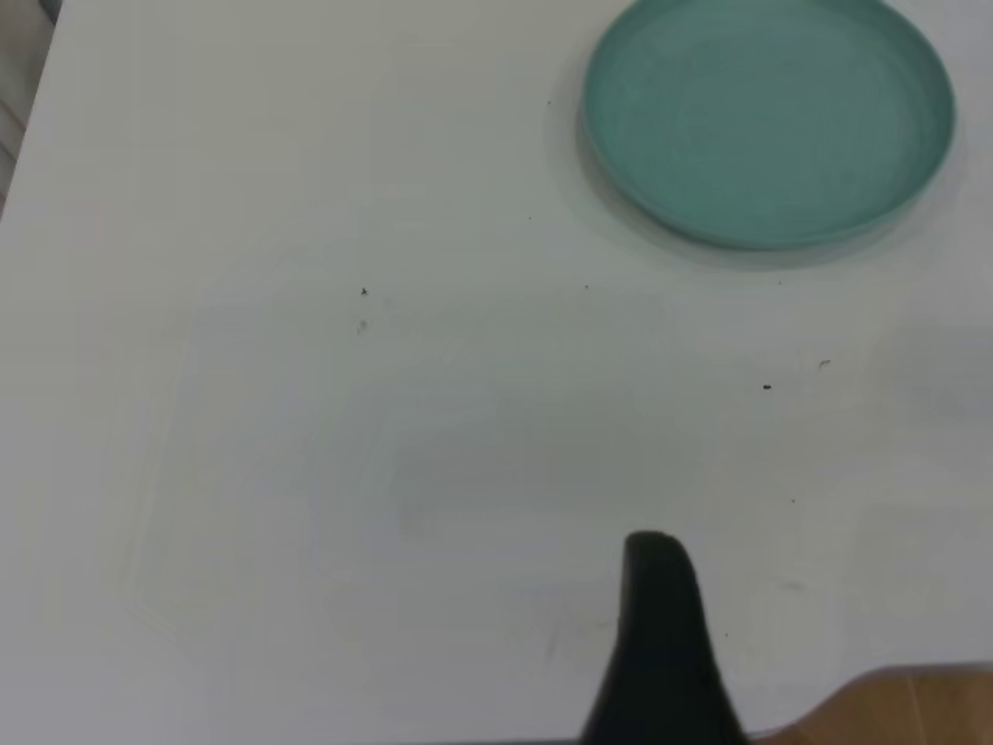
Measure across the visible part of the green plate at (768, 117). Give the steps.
Real size ≈ 20.1 cm
Edge pixels: (584, 125), (953, 125)
Size in pixels = 953 − 584 = 369 px
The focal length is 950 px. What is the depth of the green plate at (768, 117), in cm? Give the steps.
Depth = focal length × real size ÷ size in pixels = 950 × 20.1 ÷ 369 = 51.7 cm
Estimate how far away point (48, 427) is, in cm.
48.7
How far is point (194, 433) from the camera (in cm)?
48.1
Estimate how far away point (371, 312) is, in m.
0.507
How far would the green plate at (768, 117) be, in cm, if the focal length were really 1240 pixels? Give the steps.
Depth = focal length × real size ÷ size in pixels = 1240 × 20.1 ÷ 369 = 67.5 cm
